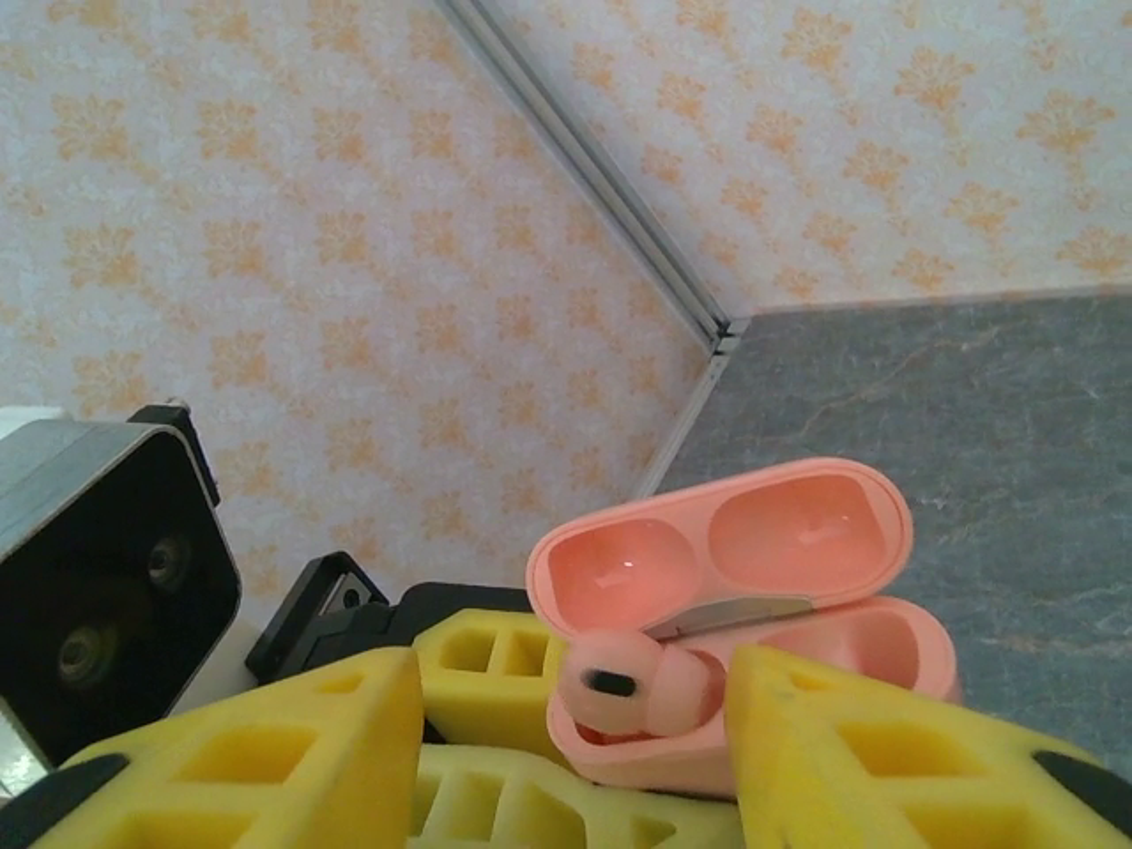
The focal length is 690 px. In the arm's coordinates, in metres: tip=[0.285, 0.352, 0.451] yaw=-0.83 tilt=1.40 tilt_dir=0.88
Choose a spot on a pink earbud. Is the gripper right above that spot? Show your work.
Pink earbud: at (627, 685)
Going straight down, the gripper lands at: (618, 708)
Offset right in the image ≈ 0.002 m
Offset up in the image ≈ 0.002 m
Image right, in the arm's axes = (cos(yaw), sin(yaw)) = (cos(-0.83), sin(-0.83)) = (0.675, -0.738)
Image up, in the arm's axes = (-sin(yaw), cos(yaw)) = (0.738, 0.675)
Move = offset right × image right + offset up × image up = 0.002 × (0.675, -0.738) + 0.002 × (0.738, 0.675) = (0.003, 0.000) m
New position = tip + move = (0.285, 0.352) + (0.003, 0.000) = (0.288, 0.352) m
Length of the move = √(0.003² + 0.000²) = 0.003 m
Lined up (within 0.02 m)? 0.003 < 0.02, so yes
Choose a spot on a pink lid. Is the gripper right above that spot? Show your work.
Pink lid: at (807, 531)
Going straight down, the gripper lands at: (618, 708)
Offset right in the image ≈ 0.032 m
Offset up in the image ≈ 0.021 m
Image right, in the arm's axes = (cos(yaw), sin(yaw)) = (cos(-0.83), sin(-0.83)) = (0.675, -0.738)
Image up, in the arm's axes = (-sin(yaw), cos(yaw)) = (0.738, 0.675)
Move = offset right × image right + offset up × image up = 0.032 × (0.675, -0.738) + 0.021 × (0.738, 0.675) = (0.037, -0.009) m
New position = tip + move = (0.285, 0.352) + (0.037, -0.009) = (0.322, 0.343) m
Length of the move = √(0.037² + (-0.009)²) = 0.038 m
Lined up (within 0.02 m)? 0.038 ≥ 0.02, so no
